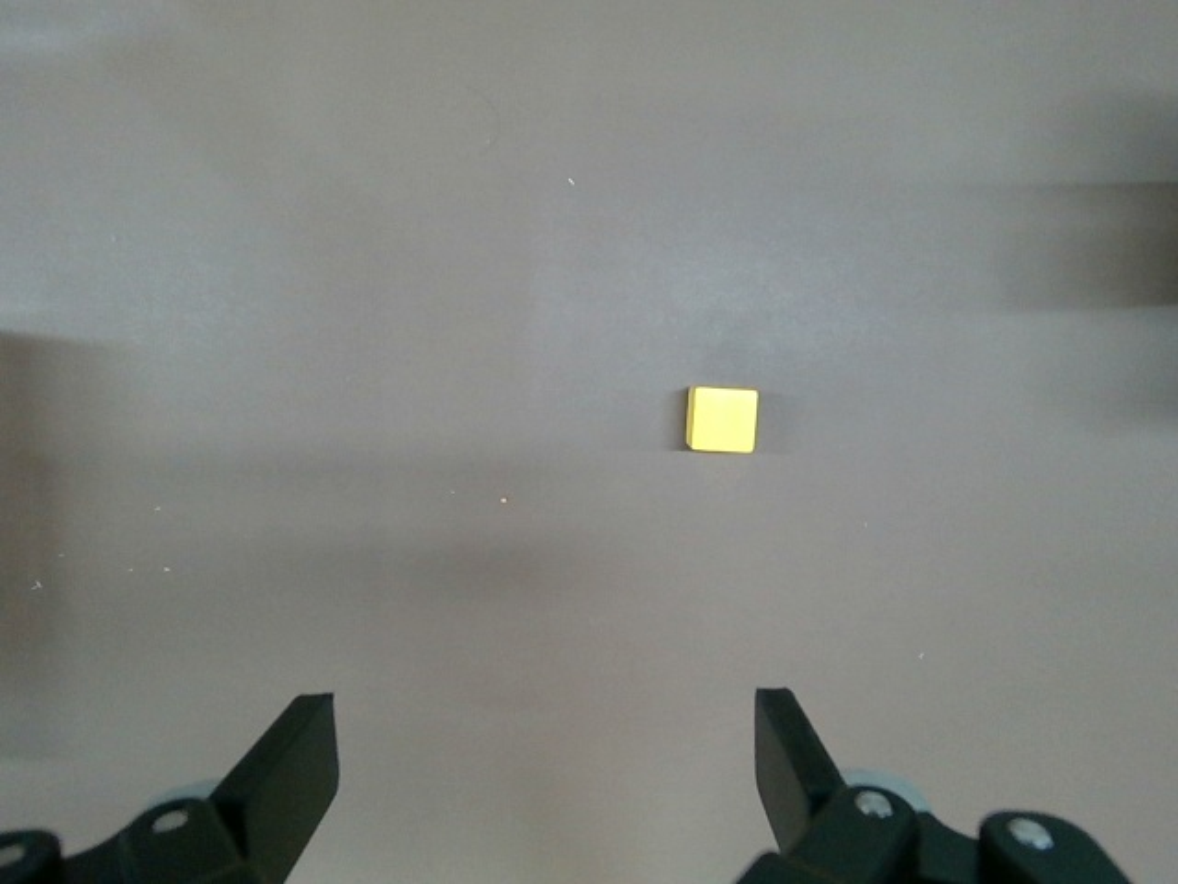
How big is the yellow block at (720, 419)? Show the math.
Physical span ≈ 5.3 cm
Endpoints: (686, 418), (754, 421)
Span in the image = √((754 - 686)² + (421 - 418)²) = 68 px
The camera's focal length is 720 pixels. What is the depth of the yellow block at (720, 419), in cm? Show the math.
Depth = focal length · physical span / span in the image = 720 · 5.3 / 68 = 56.1 cm
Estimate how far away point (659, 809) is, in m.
0.650
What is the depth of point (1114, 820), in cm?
63.9
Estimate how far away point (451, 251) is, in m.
0.603
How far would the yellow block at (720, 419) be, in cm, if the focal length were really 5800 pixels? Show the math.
Depth = focal length · physical span / span in the image = 5800 · 5.3 / 68 = 452.1 cm
